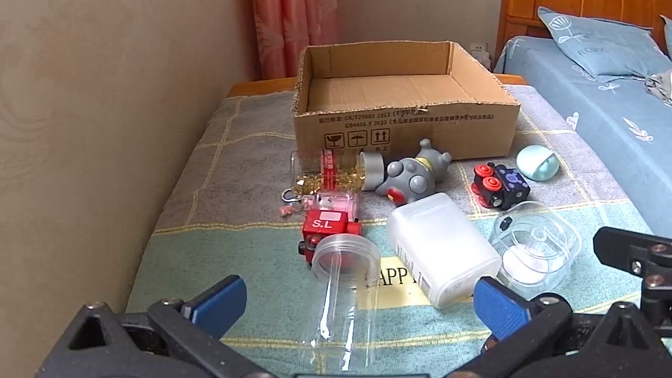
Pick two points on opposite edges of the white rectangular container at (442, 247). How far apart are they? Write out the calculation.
Physical size ≈ 6.4 cm
Opposite edges: (408, 269), (472, 224)
Size in pixels = √((472 − 408)² + (269 − 224)²) = 78 px
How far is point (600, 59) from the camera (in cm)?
96.0
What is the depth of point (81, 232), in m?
0.22
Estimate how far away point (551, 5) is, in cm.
113.7
